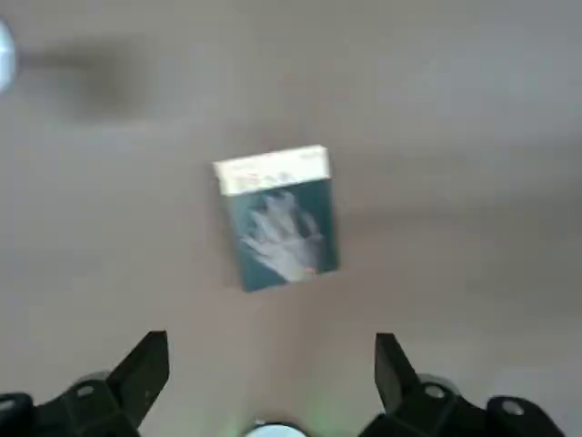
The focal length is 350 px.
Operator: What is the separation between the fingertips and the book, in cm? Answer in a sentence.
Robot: The gap from the gripper tips to the book is around 40.1 cm.
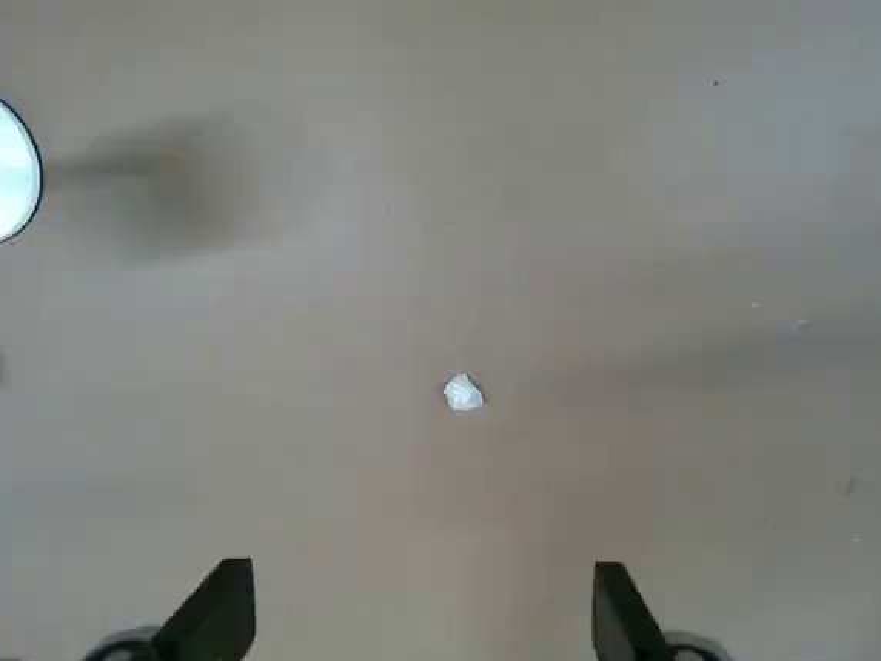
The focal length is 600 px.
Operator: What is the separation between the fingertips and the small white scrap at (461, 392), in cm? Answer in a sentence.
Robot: The gap from the gripper tips to the small white scrap at (461, 392) is around 41.3 cm.
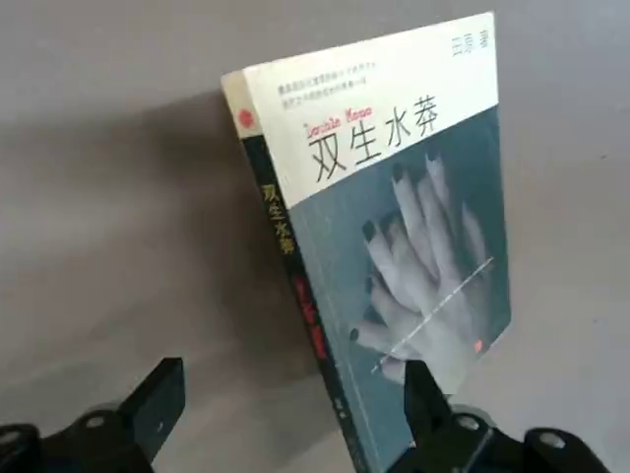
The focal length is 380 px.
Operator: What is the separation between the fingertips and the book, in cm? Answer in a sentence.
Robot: The gap from the gripper tips to the book is around 10.1 cm.
